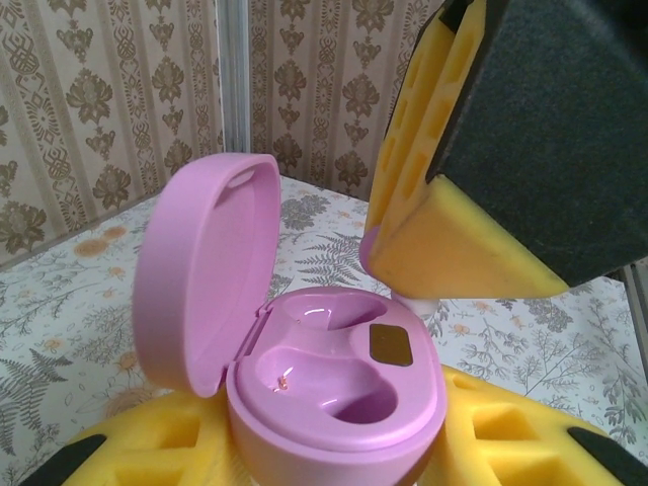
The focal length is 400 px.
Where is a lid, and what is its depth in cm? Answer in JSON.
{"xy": [226, 273], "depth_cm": 8.7}
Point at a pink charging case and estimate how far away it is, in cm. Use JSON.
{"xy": [329, 370], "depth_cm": 7.4}
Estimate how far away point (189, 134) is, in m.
0.728
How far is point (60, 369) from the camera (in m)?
0.367
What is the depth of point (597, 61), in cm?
5.5
